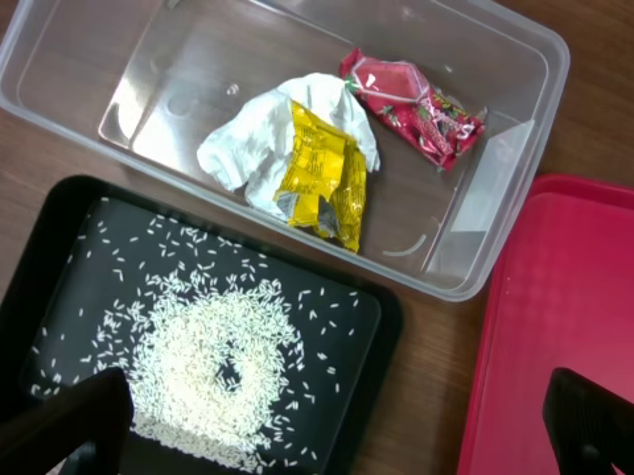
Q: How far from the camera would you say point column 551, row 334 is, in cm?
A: Approximately 34.6 centimeters.
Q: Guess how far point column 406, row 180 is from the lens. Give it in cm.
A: Approximately 35.5 centimeters.
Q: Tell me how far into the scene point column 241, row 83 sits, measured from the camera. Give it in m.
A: Approximately 0.358 meters.
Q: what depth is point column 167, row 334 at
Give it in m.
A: Approximately 0.341 meters.
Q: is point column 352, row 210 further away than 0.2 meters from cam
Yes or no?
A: Yes.
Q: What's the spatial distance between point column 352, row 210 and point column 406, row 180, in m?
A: Approximately 0.061 meters.
